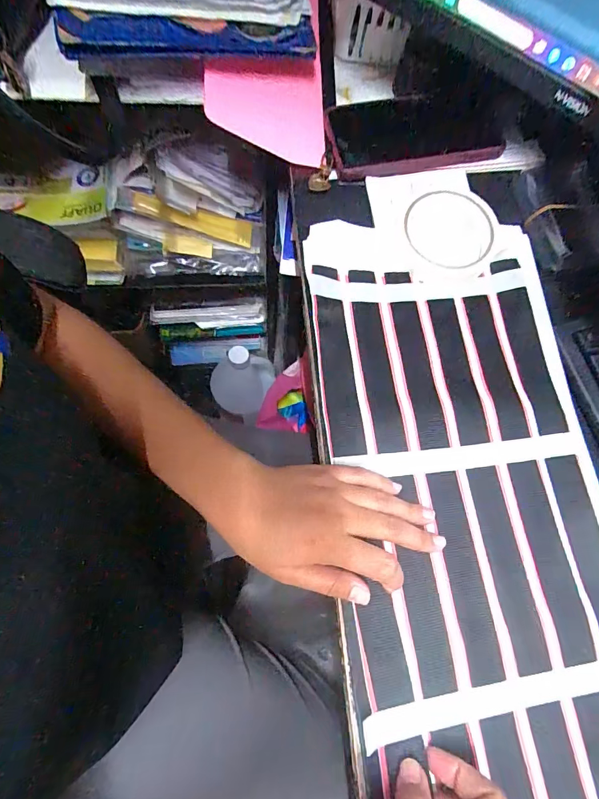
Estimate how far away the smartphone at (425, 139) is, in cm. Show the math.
Opposite edges: (327, 145), (497, 123)
Real size across the line of sight: about 17.3 cm
Apparent size = sqrt((497 - 327)^2 + (145 - 123)^2) = 171 px
Focal length: about 400 px
Distance = focal length * real size / apparent size = 400 * 17.3 / 171 = 40.5 cm
